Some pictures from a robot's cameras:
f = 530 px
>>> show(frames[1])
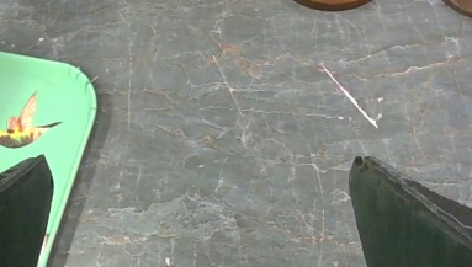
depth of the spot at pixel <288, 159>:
0.410 meters
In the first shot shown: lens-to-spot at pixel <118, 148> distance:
0.421 meters
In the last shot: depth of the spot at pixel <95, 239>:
0.395 meters
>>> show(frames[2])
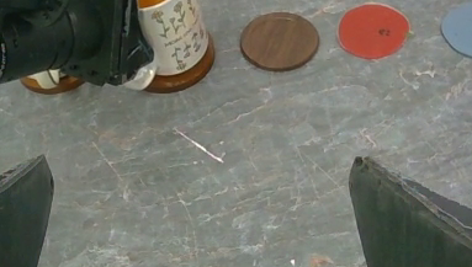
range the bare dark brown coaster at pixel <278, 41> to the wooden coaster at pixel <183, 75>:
0.119 meters
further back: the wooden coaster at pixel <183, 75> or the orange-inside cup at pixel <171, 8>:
the wooden coaster
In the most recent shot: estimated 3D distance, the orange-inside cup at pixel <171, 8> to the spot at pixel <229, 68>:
0.126 meters
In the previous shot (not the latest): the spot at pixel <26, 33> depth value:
0.466 meters
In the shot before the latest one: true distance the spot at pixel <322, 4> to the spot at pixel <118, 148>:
0.207 meters
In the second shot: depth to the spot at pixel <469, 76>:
0.573 meters
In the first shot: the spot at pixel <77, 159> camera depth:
0.400 meters
